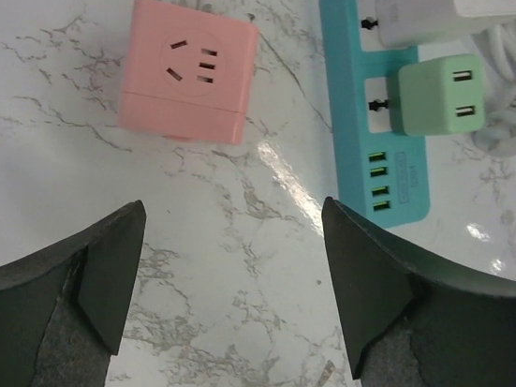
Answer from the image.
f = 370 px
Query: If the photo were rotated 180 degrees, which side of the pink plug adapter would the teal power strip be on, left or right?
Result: left
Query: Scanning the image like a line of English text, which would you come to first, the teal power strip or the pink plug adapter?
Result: the pink plug adapter
